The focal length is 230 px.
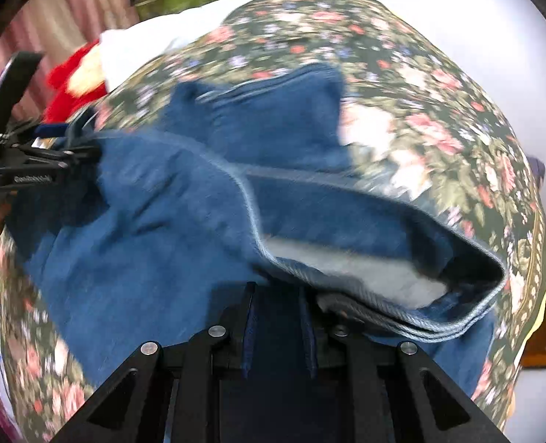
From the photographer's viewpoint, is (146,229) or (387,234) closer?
(387,234)

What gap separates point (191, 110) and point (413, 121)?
205mm

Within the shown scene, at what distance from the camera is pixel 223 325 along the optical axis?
8.1 centimetres

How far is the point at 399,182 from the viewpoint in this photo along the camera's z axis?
0.141 metres

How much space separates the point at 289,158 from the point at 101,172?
177 mm

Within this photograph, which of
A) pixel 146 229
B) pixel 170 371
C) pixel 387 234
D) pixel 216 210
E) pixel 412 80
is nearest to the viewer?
pixel 170 371

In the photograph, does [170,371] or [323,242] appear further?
[323,242]

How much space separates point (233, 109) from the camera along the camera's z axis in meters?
0.165

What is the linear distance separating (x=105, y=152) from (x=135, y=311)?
0.497ft

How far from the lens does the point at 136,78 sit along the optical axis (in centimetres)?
26.5

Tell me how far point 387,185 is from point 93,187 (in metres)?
0.262

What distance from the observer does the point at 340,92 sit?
0.420 ft

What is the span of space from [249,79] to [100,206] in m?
0.202

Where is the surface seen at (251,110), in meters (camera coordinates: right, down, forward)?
(-0.016, -0.083, 0.154)

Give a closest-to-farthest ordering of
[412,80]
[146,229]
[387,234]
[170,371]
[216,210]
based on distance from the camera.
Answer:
[170,371] → [387,234] → [216,210] → [146,229] → [412,80]

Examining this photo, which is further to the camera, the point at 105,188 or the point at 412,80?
the point at 412,80

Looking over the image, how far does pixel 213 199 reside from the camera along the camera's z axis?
0.150m

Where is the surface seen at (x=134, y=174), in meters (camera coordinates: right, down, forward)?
(-0.117, -0.040, 0.163)

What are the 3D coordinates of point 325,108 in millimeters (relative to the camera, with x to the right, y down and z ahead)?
(33, -72, 128)

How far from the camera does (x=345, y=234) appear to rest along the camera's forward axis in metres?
0.126

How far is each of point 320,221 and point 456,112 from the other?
0.281 meters

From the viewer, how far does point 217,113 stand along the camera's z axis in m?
0.175

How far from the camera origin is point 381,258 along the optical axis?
119 mm
